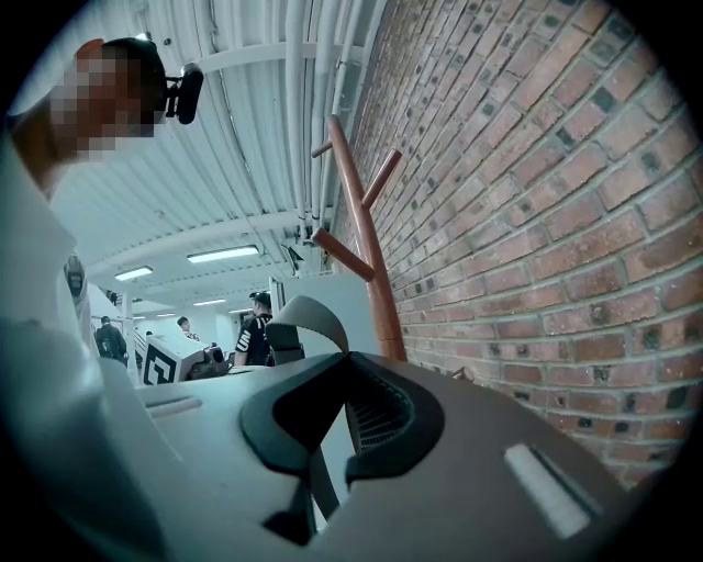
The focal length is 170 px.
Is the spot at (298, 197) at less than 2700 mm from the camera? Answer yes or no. yes
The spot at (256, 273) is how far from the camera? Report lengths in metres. 3.979 m
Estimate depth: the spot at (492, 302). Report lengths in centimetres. 33.8 cm
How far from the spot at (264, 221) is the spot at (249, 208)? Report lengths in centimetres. 28.1 cm
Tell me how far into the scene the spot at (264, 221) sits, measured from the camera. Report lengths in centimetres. 220.5 cm
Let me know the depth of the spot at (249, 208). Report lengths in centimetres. 205.1 cm
